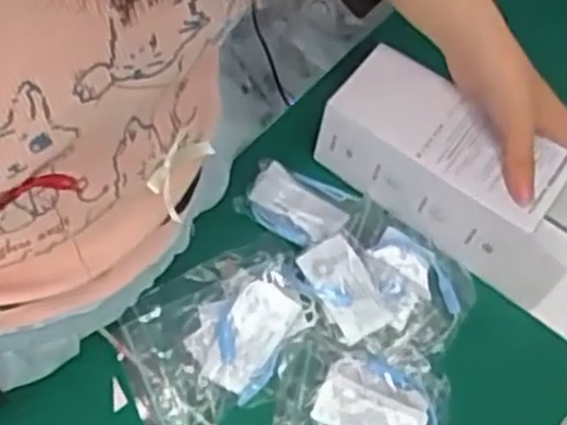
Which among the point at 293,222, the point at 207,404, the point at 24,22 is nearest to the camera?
the point at 24,22

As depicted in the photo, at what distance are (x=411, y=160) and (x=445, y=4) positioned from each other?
0.102 meters

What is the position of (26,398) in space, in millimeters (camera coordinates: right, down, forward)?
(-162, 117, 501)

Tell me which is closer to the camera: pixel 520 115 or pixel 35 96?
pixel 35 96

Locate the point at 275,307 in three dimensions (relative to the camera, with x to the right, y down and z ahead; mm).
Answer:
(-5, 62, 526)

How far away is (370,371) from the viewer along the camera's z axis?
53.1 centimetres

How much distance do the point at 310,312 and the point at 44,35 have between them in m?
0.353

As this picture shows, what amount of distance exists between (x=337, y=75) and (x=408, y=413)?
0.257m

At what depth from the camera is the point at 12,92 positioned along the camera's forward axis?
22.8 centimetres

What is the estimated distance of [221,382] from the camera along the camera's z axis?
0.512m

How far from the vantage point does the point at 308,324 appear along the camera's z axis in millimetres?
542

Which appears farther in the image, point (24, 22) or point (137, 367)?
point (137, 367)

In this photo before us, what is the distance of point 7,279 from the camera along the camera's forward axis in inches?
13.93

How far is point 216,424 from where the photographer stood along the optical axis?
0.510 meters

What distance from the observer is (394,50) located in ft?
1.893

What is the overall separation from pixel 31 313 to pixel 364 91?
0.278 m

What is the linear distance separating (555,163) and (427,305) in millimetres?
128

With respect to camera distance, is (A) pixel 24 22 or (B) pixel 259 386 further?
(B) pixel 259 386

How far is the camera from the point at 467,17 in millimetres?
516

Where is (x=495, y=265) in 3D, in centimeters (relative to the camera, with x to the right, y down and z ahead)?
(14.6, 3.7, 55.6)

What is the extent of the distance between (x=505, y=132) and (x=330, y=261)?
0.142m

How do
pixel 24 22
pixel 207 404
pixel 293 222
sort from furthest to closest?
pixel 293 222
pixel 207 404
pixel 24 22

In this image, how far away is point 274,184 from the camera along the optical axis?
57.8 centimetres
